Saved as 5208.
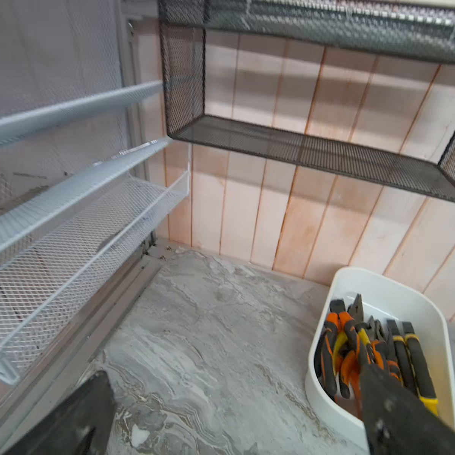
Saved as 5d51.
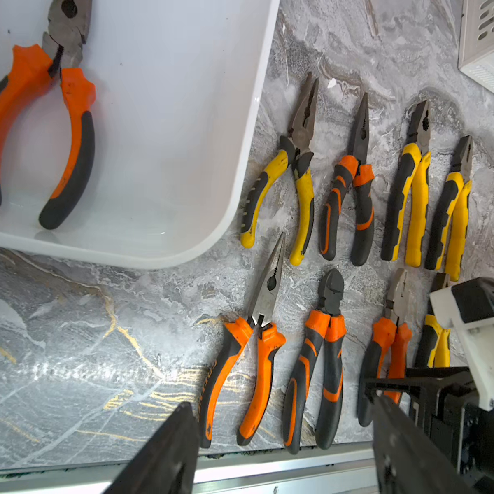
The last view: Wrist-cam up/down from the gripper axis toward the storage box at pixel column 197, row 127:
up
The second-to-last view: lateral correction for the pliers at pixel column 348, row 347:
15.3 centimeters to the right
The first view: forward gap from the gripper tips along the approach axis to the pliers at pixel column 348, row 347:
18.3 centimeters
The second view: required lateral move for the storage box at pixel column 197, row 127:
left
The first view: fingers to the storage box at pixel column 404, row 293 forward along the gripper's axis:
26.9 centimeters
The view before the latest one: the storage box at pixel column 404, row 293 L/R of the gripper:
right
